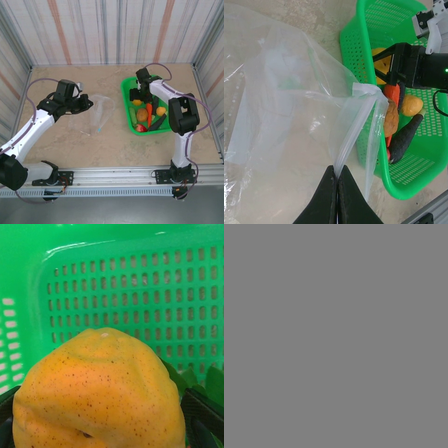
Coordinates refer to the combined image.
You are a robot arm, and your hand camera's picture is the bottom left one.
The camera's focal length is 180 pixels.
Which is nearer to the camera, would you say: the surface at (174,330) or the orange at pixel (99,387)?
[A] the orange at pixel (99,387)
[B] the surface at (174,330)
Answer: A
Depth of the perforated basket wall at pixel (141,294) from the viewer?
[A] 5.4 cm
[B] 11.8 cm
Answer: B
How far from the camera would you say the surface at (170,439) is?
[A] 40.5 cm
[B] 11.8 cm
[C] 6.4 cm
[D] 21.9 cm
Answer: C
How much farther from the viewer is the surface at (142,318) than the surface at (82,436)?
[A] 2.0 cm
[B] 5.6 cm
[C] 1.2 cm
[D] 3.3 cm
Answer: B
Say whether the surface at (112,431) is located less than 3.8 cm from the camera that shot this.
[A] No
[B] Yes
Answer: A
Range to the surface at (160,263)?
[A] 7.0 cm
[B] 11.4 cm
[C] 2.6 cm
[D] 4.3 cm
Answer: B
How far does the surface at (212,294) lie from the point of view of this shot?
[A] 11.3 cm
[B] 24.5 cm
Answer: A
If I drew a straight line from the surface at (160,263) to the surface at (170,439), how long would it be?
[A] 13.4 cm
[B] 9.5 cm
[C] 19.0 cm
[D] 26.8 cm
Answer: B
